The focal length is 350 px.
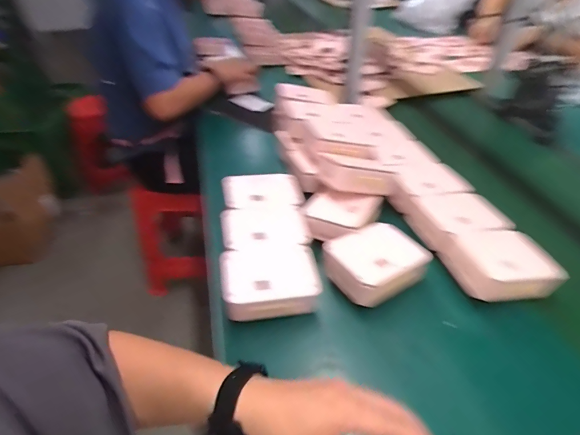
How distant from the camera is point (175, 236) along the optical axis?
175.2 centimetres

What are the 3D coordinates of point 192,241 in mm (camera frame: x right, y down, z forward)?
(-470, 114, 1713)

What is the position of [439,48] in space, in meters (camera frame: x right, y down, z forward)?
(0.575, -0.647, 1.360)

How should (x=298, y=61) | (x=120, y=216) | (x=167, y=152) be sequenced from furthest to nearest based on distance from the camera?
(x=120, y=216) → (x=298, y=61) → (x=167, y=152)

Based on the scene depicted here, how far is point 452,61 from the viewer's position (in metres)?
1.277

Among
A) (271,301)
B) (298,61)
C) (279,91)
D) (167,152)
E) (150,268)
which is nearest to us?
(271,301)

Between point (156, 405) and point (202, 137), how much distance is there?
82.1 centimetres

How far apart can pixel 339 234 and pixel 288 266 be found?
0.102 meters

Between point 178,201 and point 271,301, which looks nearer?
point 271,301

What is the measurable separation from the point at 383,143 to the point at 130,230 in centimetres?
151.6

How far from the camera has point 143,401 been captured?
1.208ft

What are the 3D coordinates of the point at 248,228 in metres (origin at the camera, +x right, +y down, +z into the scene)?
(-0.068, 0.017, 0.582)

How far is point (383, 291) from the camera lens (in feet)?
1.637

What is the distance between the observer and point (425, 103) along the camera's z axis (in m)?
1.090

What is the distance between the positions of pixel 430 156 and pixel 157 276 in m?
1.209

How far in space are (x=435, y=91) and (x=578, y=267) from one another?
72.2cm

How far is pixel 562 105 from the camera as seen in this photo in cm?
101.3

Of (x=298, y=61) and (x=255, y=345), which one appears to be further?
(x=298, y=61)

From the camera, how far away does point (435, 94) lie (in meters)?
1.085

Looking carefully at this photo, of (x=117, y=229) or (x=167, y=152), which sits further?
(x=117, y=229)

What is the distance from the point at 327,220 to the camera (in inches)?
23.03

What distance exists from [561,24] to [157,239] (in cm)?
188.1

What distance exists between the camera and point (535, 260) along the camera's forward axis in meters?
0.503
